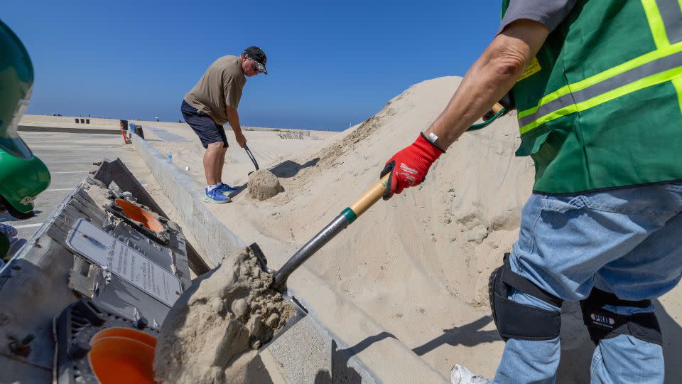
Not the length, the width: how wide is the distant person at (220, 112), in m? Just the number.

0.59

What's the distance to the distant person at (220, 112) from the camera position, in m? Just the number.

4.10

